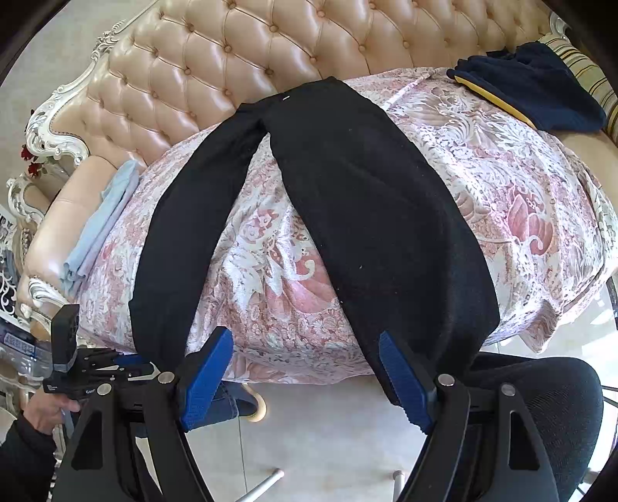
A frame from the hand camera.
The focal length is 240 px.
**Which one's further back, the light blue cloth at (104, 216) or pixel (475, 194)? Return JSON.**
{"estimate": "light blue cloth at (104, 216)"}

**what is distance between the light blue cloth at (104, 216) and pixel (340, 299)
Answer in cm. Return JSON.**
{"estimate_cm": 58.3}

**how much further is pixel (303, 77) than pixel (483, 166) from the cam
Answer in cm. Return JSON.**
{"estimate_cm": 32.2}

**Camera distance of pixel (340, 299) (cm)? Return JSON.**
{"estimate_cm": 18.7}

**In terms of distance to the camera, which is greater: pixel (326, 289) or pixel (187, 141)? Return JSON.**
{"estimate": "pixel (187, 141)"}

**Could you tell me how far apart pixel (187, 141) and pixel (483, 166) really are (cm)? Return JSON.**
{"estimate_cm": 68.3}

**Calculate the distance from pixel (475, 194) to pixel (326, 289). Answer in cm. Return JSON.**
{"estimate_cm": 16.3}

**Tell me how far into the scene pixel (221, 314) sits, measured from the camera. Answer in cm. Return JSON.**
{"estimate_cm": 24.2}

